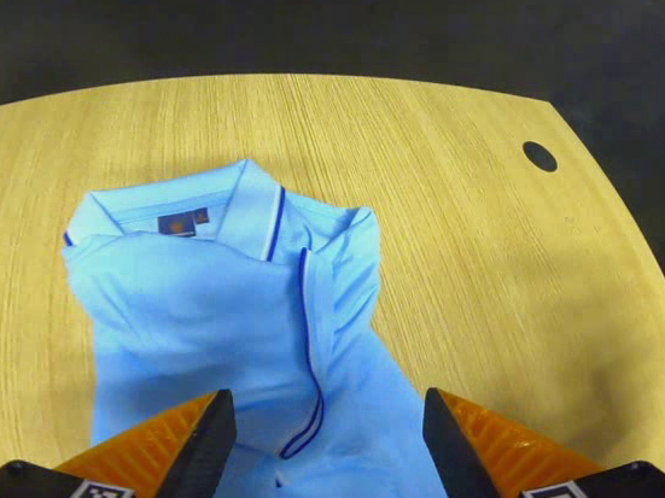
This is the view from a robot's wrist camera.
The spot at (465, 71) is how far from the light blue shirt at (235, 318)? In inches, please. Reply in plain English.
Straight-line distance, the light blue shirt at (235, 318) to the spot at (465, 71): 15.0 inches.

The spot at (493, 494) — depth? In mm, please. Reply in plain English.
The distance from the camera to the spot at (493, 494) is 75 millimetres.

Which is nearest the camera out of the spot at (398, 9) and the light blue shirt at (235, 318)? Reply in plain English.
When the spot at (398, 9) and the light blue shirt at (235, 318) are compared by distance to the camera, the closer is the light blue shirt at (235, 318).

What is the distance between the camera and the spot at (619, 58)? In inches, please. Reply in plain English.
Looking through the camera, the spot at (619, 58) is about 12.6 inches away.

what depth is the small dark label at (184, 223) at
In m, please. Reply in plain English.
The depth of the small dark label at (184, 223) is 0.290 metres.

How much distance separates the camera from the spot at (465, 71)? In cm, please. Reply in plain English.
Seen from the camera, the spot at (465, 71) lies at a depth of 38.1 centimetres.

